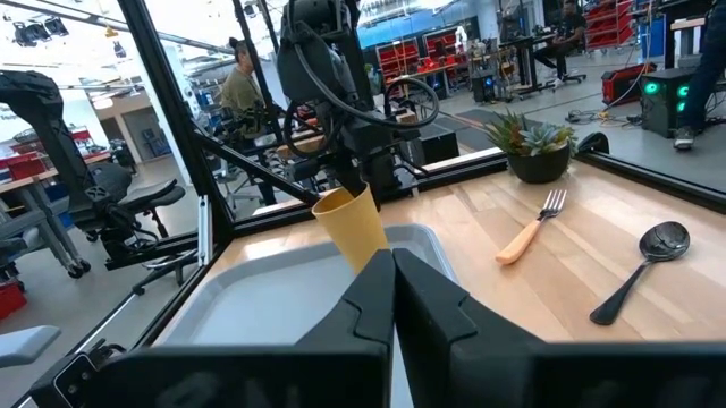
From the wrist camera's view, on which side of the gripper, left or right, could another object sit without sharing the tan handle's side? Format: JSON

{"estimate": "left"}

Splitting the photo into two halves along a vertical line through the gripper, is the tan handle missing from the right or left part? Format: JSON

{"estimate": "left"}

